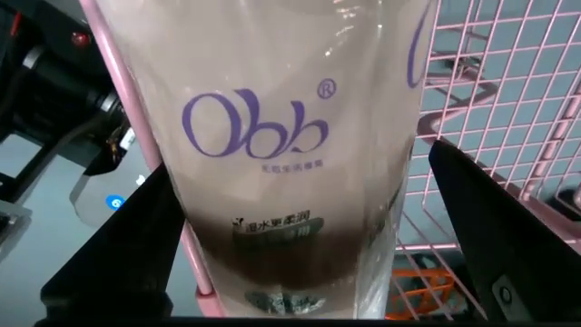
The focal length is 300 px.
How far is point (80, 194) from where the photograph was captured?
27.40 inches

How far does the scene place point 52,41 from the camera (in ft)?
1.71

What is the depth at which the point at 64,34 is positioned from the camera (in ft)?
1.69

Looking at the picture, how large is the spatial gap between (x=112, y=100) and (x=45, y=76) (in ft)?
0.36

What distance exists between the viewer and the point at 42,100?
1.915 ft

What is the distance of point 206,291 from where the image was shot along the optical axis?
0.529ft

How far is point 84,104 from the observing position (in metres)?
0.60

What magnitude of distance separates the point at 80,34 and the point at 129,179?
0.33 m

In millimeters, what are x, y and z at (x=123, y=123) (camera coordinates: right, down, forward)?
(-382, -96, 702)

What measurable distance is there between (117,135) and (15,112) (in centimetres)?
18.4

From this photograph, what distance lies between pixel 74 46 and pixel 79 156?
1.111ft

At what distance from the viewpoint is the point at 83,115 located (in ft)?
2.01

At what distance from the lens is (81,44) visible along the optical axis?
20.69 inches

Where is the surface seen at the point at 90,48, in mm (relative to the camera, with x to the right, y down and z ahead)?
(-348, -206, 533)

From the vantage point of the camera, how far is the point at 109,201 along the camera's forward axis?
0.72 metres

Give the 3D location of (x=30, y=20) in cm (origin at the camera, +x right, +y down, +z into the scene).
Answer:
(-43.2, -24.4, 50.9)
